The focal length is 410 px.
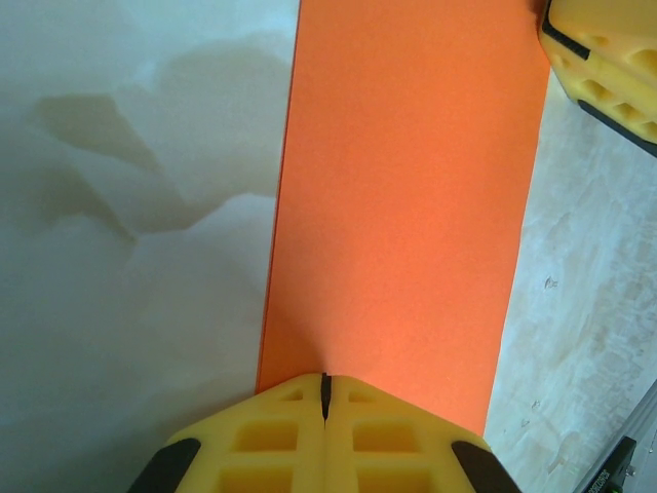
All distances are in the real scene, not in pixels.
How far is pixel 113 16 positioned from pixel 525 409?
21.8 cm

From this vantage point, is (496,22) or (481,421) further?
(481,421)

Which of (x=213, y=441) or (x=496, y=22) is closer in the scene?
(x=213, y=441)

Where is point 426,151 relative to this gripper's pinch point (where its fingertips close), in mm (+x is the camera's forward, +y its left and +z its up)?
(3, -24, 58)

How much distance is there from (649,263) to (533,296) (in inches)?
7.65

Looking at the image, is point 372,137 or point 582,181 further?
point 582,181

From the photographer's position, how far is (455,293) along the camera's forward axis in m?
0.12

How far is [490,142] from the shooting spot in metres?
0.11

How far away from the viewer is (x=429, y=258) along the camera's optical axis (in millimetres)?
110

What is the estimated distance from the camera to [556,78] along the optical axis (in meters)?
0.13

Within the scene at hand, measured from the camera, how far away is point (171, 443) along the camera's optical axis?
0.06 metres

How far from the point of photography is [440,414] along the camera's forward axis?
5.46 inches

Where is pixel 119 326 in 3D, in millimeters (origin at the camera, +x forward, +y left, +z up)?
(62, 31, -12)

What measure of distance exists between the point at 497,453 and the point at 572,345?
0.08 meters

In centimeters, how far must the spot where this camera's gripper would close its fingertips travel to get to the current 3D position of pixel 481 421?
10.1

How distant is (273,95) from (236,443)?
0.06m

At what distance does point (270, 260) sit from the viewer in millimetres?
77

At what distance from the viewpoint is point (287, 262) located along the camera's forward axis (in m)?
0.08

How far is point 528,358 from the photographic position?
0.588 feet

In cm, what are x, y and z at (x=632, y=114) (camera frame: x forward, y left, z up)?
(12.4, -9.6, 4.2)

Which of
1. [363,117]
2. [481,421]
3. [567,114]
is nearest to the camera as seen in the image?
[363,117]

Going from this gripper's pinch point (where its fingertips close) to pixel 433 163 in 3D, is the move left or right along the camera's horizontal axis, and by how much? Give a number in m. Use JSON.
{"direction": "right", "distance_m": 0.027}

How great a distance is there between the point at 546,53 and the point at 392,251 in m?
0.08

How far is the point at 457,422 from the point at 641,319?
0.882 feet

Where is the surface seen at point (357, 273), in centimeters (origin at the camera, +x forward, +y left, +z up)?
(9.3, -0.8, -0.5)

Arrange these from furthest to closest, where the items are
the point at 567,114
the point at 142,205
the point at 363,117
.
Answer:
1. the point at 567,114
2. the point at 363,117
3. the point at 142,205

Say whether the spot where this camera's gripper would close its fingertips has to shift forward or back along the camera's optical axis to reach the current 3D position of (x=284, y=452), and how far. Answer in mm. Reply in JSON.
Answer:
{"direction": "back", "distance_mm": 33}
